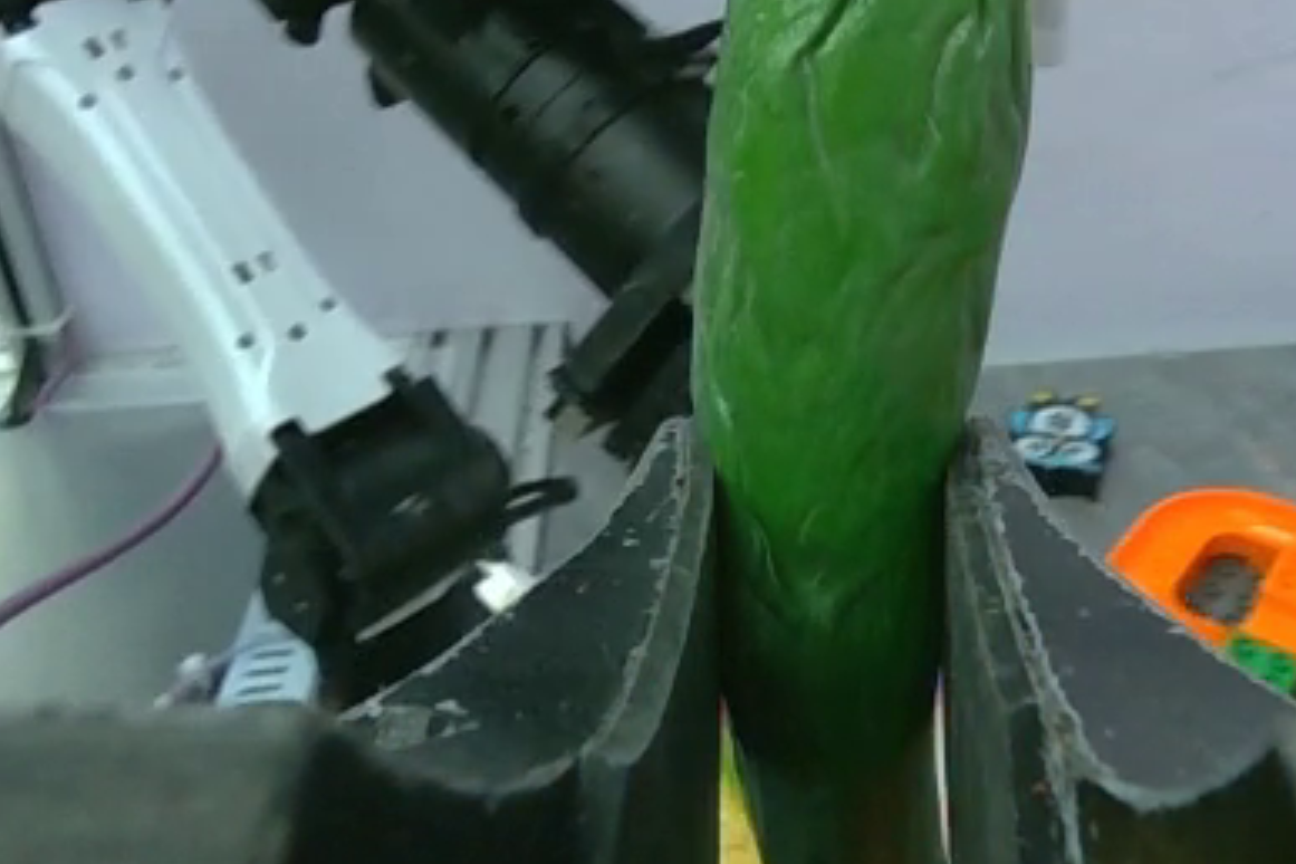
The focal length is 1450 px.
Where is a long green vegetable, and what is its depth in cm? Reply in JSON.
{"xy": [869, 78], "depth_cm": 11.4}
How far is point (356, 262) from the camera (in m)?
0.847
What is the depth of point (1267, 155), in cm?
87.4
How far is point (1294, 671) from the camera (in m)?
0.583
